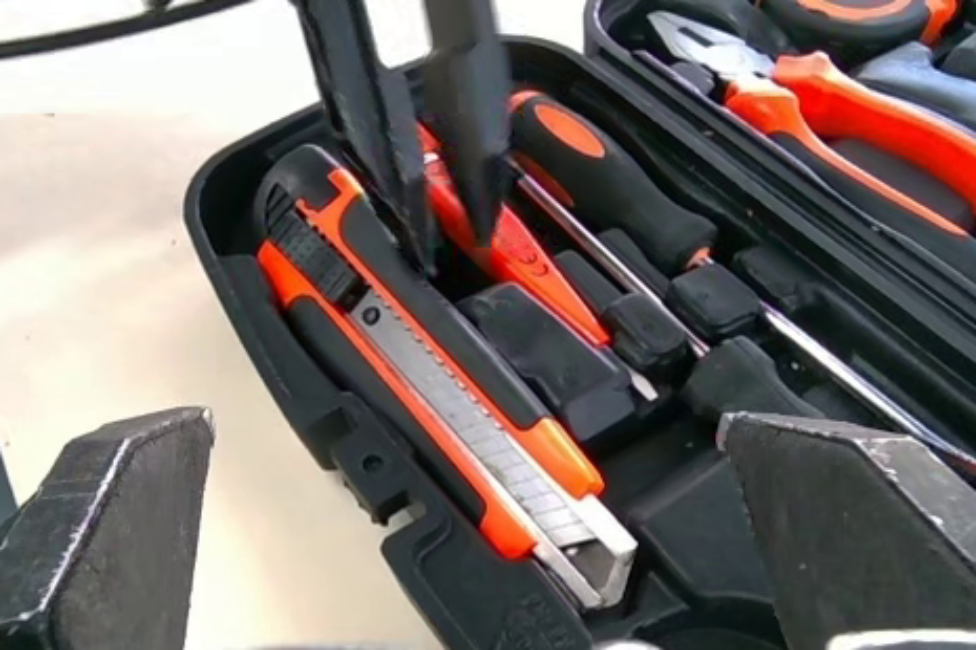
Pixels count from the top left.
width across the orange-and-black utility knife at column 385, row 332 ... 28mm
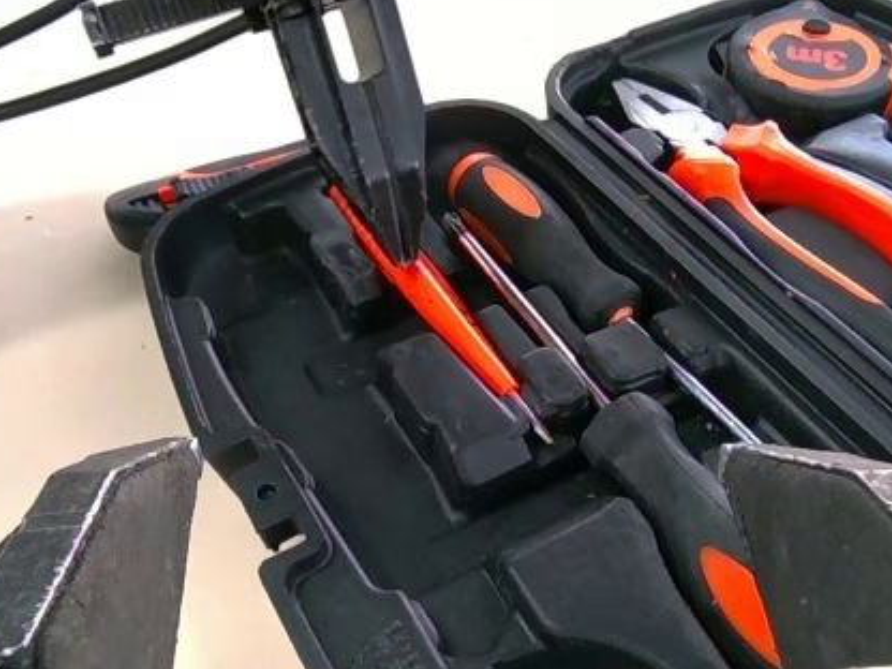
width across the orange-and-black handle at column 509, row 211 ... 21mm
